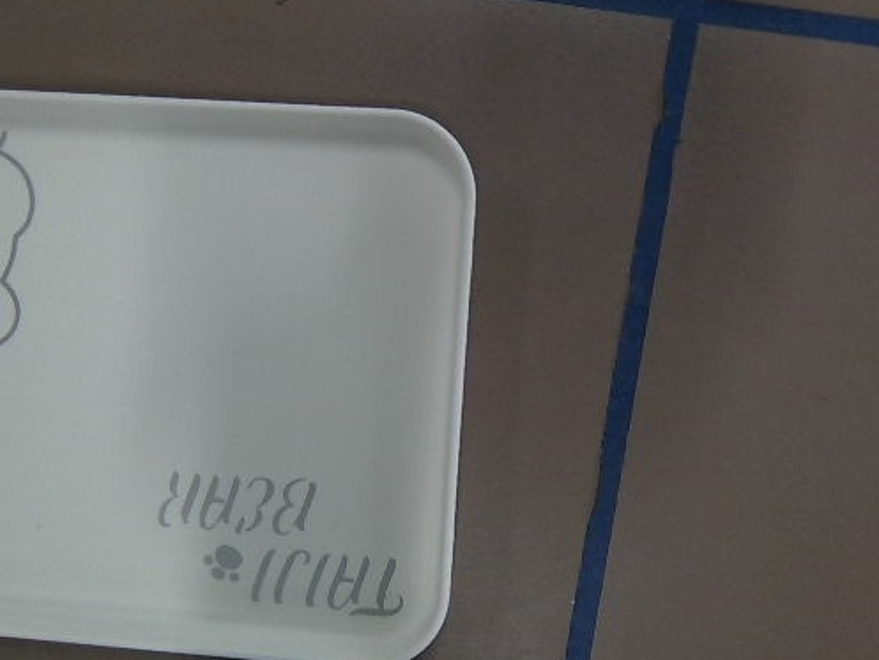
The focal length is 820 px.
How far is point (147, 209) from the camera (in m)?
0.334
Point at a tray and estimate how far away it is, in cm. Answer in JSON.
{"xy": [175, 317], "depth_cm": 33.6}
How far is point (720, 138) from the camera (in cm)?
32.1
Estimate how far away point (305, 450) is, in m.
0.336
